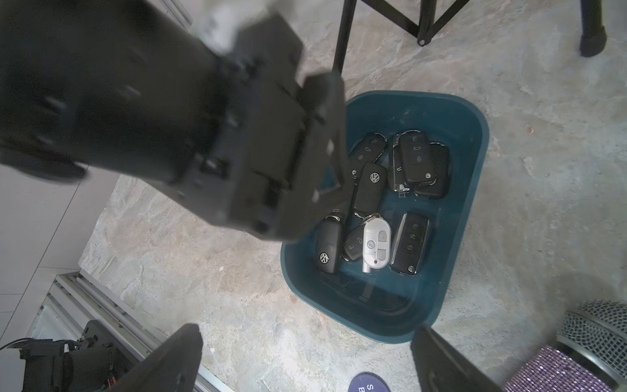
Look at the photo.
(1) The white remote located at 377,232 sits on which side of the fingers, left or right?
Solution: Right.
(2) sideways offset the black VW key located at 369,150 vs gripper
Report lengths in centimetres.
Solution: 8.6 cm to the right.
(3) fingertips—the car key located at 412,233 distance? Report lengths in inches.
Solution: ~8.0 in.
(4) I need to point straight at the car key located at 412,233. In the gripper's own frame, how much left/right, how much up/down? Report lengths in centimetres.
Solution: 12.2 cm to the right; 5.3 cm down.
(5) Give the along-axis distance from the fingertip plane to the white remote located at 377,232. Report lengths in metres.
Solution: ~0.156 m.
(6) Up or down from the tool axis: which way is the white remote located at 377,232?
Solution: Down.
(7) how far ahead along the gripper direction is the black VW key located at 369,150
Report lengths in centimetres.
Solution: ~24.4 cm.
